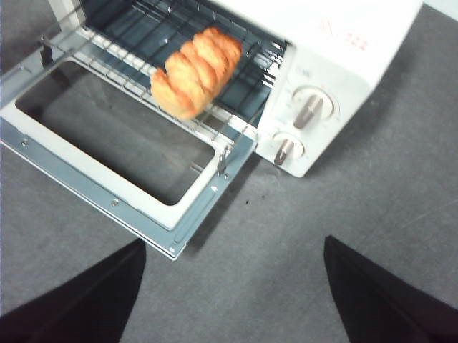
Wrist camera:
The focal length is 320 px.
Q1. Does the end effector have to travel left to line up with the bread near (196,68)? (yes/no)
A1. Yes.

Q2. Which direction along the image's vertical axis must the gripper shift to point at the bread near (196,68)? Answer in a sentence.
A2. Judging by the wrist camera, the tool tip reaches alignment with the bread near (196,68) by moving up.

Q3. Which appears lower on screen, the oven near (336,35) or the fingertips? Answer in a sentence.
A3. The fingertips are lower in the shot.

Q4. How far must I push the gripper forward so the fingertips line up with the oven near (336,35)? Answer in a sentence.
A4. To be level with the oven near (336,35), the gripper must still advance 6.0 inches.

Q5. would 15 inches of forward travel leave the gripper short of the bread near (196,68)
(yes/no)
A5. No.

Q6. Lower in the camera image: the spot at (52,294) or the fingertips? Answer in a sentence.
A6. In the camera image, the spot at (52,294) appears lower than the fingertips.

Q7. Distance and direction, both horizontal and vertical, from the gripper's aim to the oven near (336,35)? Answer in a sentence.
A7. Along its own axes, the gripper should go toward the oven near (336,35) by 2.9 inches right and 3.1 inches up.

